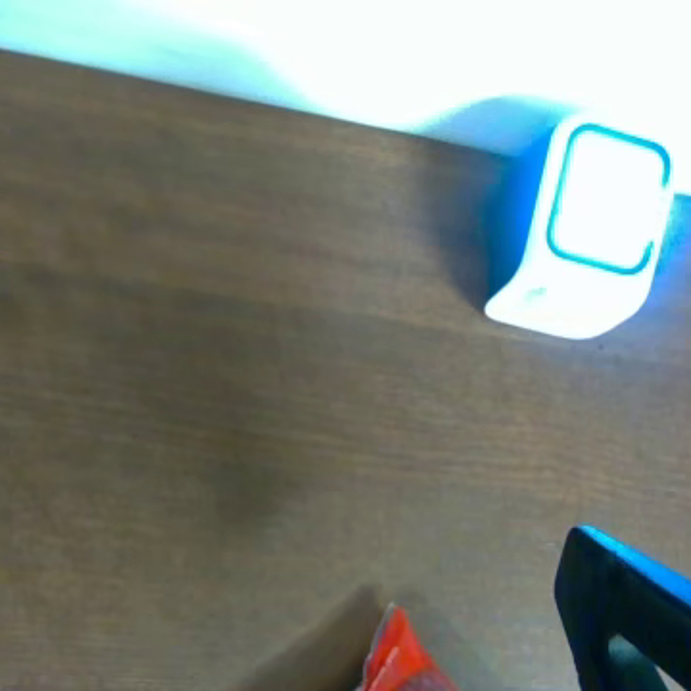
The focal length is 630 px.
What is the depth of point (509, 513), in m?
0.400
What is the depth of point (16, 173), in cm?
39.9
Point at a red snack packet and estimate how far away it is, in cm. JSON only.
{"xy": [394, 643], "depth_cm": 35.6}
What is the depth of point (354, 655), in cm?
35.9
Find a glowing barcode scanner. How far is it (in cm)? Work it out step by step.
Location: (586, 202)
Edge pixels: (553, 334), (605, 126)
Size in pixels = √((605 − 553)² + (334 − 126)²) = 214 px
Physical size ≈ 13.7 cm
Distance = focal length × physical size / size in pixels = 630 × 13.7 / 214 = 40.3 cm
